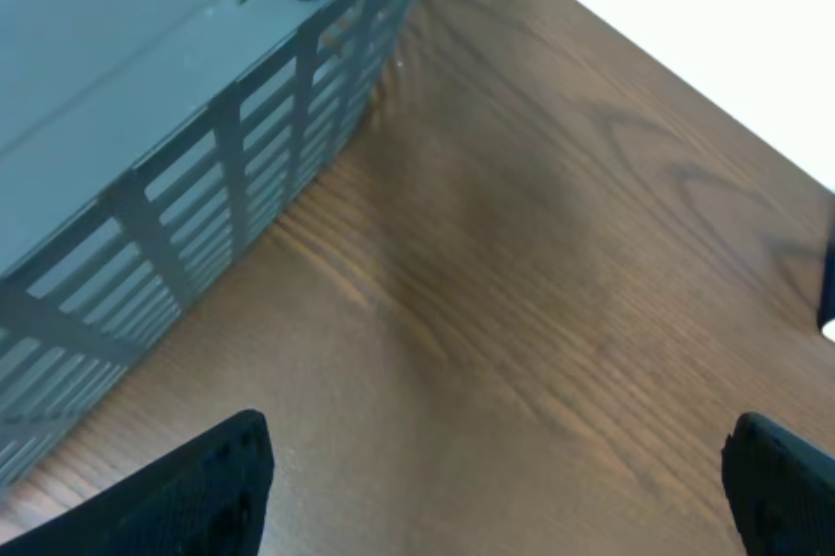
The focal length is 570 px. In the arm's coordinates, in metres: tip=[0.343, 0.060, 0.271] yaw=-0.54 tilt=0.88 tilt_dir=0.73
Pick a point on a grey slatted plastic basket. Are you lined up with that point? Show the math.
Grey slatted plastic basket: at (167, 132)
Going straight down, the gripper lands at: (336, 454)
Offset right in the image ~ -0.064 m
Offset up in the image ~ 0.057 m
Image right, in the arm's axes = (cos(yaw), sin(yaw)) = (cos(-0.54), sin(-0.54)) = (0.858, -0.514)
Image up, in the arm's axes = (-sin(yaw), cos(yaw)) = (0.514, 0.858)
Move = offset right * image right + offset up * image up = -0.064 * (0.858, -0.514) + 0.057 * (0.514, 0.858) = (-0.026, 0.082) m
Target = tip + move = (0.343, 0.060) + (-0.026, 0.082) = (0.317, 0.142) m
Length of the move = sqrt((-0.026)**2 + 0.082**2) = 0.086 m
Lined up (within 0.02 m)? 0.086 >= 0.02, so no
